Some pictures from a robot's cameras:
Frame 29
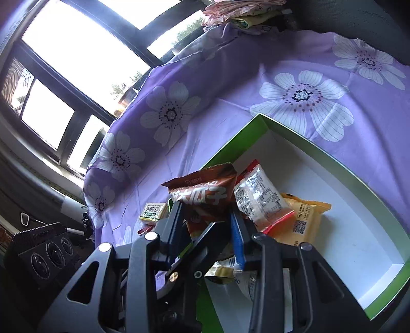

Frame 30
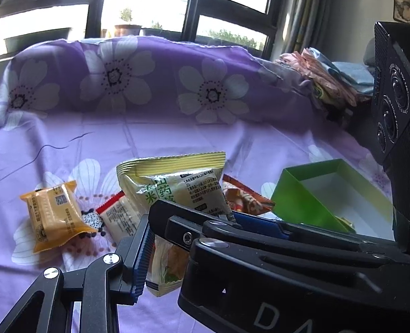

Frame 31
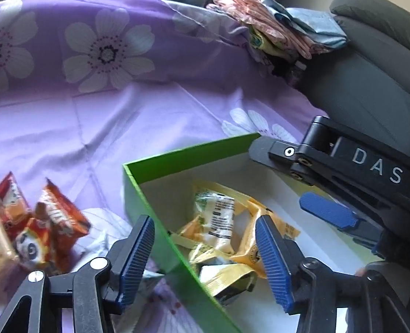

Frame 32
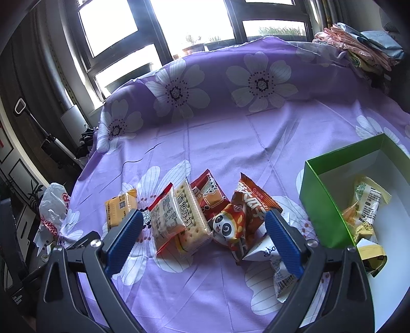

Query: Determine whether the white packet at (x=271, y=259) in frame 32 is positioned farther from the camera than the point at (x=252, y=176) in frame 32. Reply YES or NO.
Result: NO
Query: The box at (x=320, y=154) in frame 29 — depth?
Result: 12.3 centimeters
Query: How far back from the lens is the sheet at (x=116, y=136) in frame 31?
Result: 33.0 centimeters
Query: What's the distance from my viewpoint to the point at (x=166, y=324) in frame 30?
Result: 14.5 centimeters
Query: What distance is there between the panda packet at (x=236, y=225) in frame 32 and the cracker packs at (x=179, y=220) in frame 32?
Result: 7.5 centimeters
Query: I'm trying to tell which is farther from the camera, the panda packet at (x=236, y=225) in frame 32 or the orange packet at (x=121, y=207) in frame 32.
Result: the orange packet
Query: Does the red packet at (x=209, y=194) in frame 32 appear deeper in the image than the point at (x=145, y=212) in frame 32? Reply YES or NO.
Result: NO
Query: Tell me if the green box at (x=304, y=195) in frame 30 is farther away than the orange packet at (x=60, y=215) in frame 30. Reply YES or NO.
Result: YES
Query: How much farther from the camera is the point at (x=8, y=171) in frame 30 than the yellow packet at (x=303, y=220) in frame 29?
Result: 9.1 centimeters
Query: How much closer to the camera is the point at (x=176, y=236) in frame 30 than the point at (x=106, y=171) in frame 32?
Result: 32.0 centimeters
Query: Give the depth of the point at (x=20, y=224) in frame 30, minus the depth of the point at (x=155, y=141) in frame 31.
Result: -17.5 centimeters
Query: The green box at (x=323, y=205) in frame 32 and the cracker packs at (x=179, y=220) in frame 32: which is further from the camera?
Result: the cracker packs
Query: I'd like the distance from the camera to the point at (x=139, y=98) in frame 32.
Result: 50.8 centimeters
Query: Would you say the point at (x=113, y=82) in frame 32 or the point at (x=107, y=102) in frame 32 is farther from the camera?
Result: the point at (x=113, y=82) in frame 32
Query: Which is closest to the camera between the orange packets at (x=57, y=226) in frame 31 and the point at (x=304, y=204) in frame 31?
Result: the orange packets at (x=57, y=226) in frame 31
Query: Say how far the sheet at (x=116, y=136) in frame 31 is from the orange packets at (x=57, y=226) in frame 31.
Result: 20.0 centimeters
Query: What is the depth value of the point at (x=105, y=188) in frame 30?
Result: 27.2 centimeters
